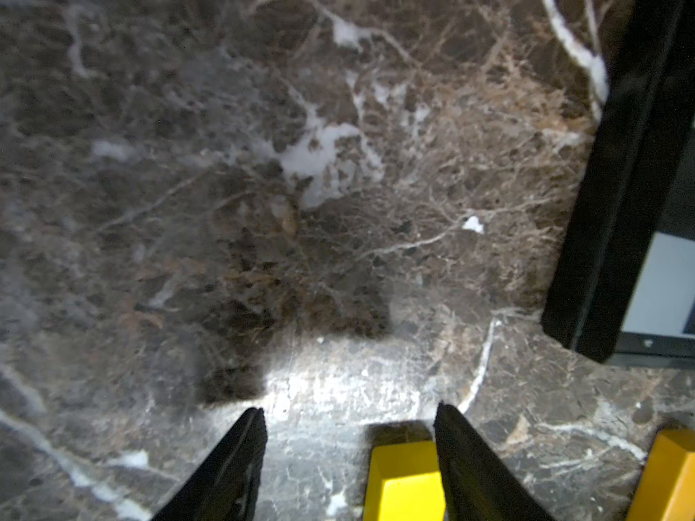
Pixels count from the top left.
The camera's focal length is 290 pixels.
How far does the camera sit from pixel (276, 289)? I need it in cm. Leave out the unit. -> 9.8
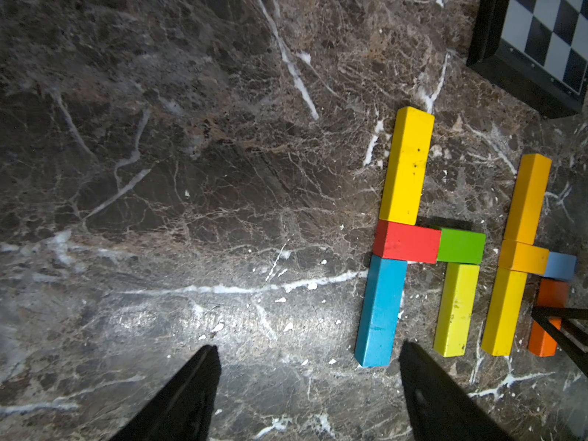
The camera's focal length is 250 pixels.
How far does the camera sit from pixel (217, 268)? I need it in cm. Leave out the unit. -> 18.1
